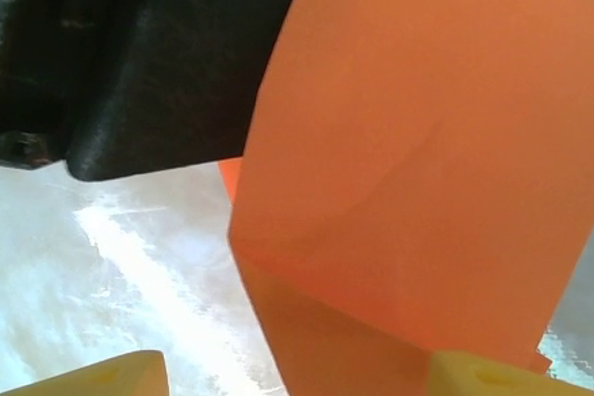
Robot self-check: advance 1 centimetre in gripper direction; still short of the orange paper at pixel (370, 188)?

yes

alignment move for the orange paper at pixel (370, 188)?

1.4 centimetres right, then 2.5 centimetres up

